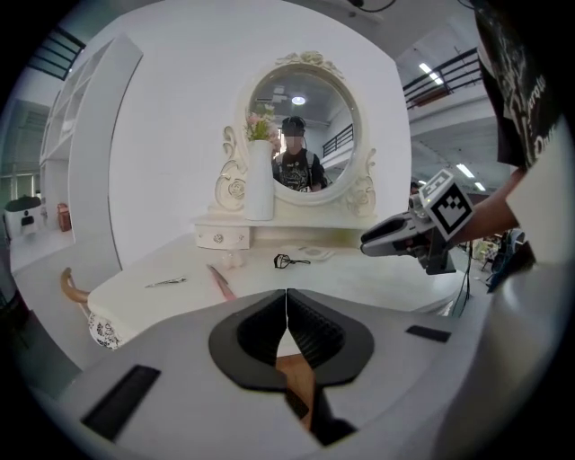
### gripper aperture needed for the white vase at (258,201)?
7.8 centimetres

